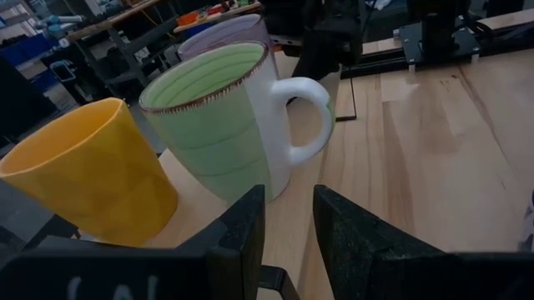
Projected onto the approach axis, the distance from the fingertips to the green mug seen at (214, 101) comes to 1.7 in.
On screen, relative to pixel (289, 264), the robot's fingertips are higher.
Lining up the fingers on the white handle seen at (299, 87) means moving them 0.3 in to the right and 1.5 in up.
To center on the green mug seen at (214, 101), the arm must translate left.
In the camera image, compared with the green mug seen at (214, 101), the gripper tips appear lower.
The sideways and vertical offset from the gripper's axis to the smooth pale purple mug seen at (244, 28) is 1.6 in to the left and 3.3 in up.
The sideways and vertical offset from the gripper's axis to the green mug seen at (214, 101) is 1.5 in to the left and 1.3 in up.
